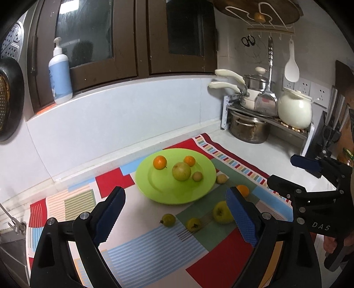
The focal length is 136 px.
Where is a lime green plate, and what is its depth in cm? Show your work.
Position in the image: (155, 188)
Edge pixels: (134, 176), (216, 176)
Apparent span = 216 - 134 = 82 px
Real span: about 21.7 cm
Distance from the camera = focal length * real span / apparent span = 136 * 21.7 / 82 = 36.0 cm
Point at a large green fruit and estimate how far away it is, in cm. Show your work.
Position in the image: (181, 171)
Edge pixels: (181, 161), (181, 181)
Apparent span = 181 - 161 = 20 px
Real span: about 5.0 cm
Distance from the camera = focal length * real span / apparent span = 136 * 5.0 / 20 = 34.0 cm
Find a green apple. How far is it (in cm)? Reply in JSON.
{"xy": [221, 211], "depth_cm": 23.4}
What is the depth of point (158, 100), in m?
0.403
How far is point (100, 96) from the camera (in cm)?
29.6
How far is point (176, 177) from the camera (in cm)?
34.3
